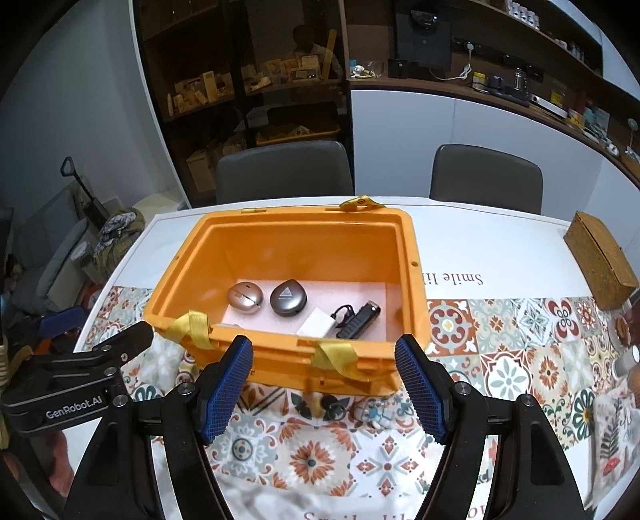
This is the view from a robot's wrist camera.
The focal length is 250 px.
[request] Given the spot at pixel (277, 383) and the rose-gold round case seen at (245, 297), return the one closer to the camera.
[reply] The spot at pixel (277, 383).
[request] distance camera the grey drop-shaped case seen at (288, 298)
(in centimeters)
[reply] 35.4 centimeters.
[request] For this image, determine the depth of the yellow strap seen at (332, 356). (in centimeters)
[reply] 17.4 centimeters.
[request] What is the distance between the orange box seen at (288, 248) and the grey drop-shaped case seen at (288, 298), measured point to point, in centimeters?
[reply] 7.2 centimeters.
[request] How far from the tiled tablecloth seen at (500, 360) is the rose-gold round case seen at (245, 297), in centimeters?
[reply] 40.4 centimeters.
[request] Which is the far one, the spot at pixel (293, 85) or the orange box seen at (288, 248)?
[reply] The spot at pixel (293, 85).
